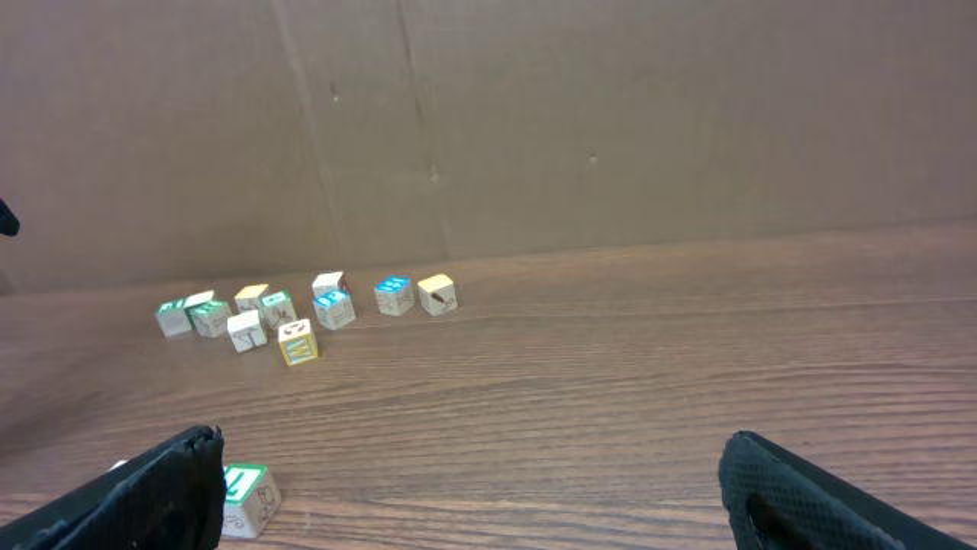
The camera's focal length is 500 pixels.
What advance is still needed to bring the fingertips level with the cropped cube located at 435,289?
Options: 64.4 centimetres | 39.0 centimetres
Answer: 39.0 centimetres
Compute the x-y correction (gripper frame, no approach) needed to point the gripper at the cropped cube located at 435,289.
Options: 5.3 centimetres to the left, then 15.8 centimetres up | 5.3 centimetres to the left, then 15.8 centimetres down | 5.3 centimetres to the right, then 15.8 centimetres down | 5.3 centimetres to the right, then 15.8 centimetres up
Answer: 5.3 centimetres to the left, then 15.8 centimetres down
